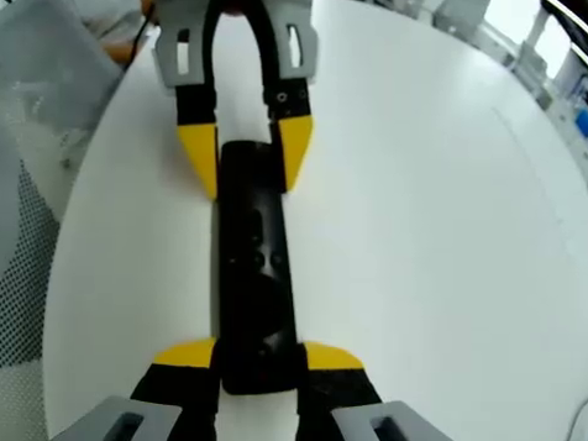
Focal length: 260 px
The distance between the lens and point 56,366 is 8.4 centimetres.
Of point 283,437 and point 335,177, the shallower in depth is point 283,437.
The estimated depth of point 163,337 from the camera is 11.2 centimetres.
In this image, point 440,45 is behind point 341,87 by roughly 22.0 centimetres.
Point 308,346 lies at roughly 9.9 centimetres from the camera.
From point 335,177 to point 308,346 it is 11.8 centimetres.
